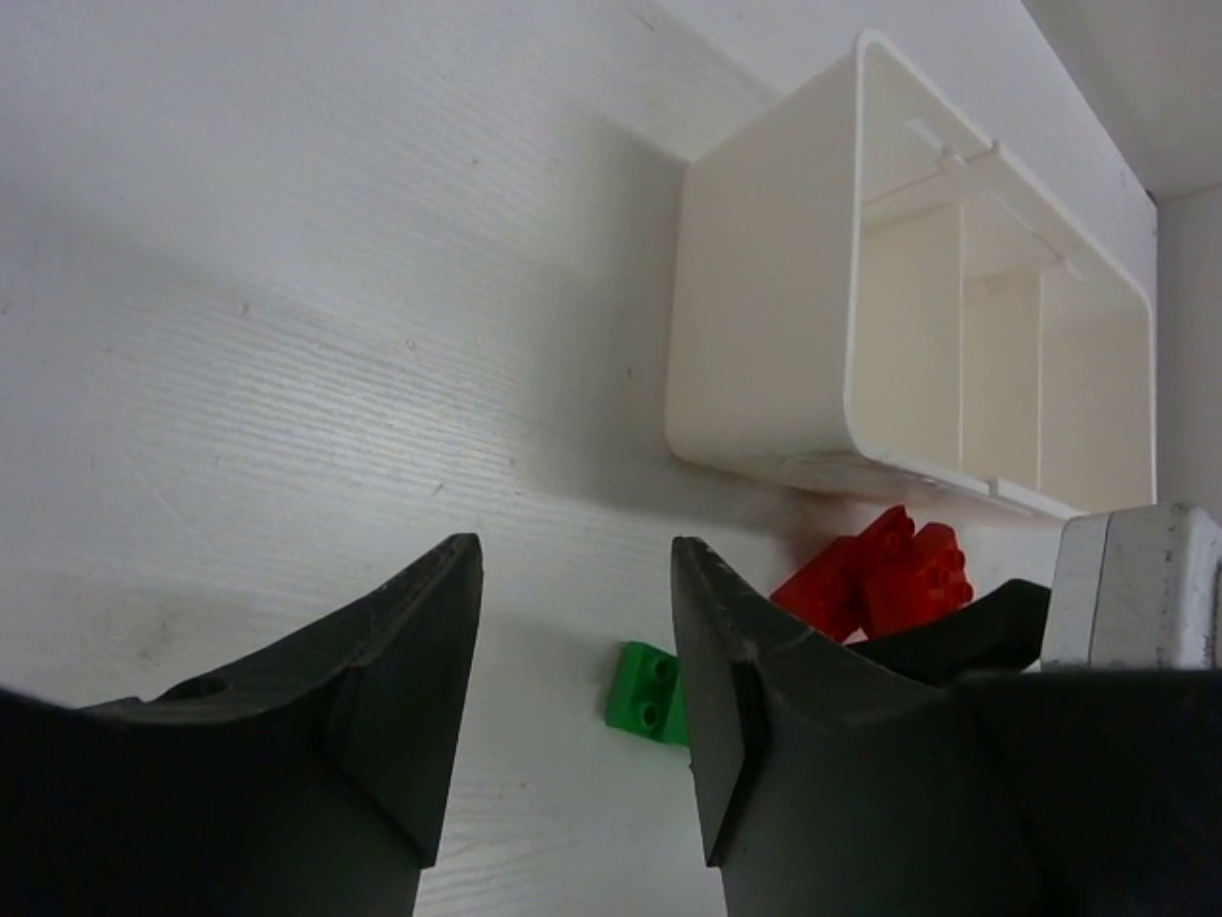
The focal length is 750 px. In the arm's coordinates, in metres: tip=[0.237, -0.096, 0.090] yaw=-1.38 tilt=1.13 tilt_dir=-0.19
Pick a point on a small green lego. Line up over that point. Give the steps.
Small green lego: pixel (646, 707)
Where the gripper would land: (397, 550)
Error right in the image ~ 0.090 m
Error up in the image ~ -0.056 m
Image right, in the arm's axes = (cos(yaw), sin(yaw)) = (cos(-1.38), sin(-1.38)) = (0.190, -0.982)
Image up, in the arm's axes = (-sin(yaw), cos(yaw)) = (0.982, 0.190)
Move = error right * image right + error up * image up = 0.090 * (0.190, -0.982) + (-0.056) * (0.982, 0.190) = (-0.038, -0.099) m
Target = tip + move = (0.237, -0.096) + (-0.038, -0.099) = (0.199, -0.195) m
Length of the move = sqrt((-0.038)**2 + (-0.099)**2) = 0.106 m
Lined up before the move (within 0.02 m)? 0.106 >= 0.02, so no
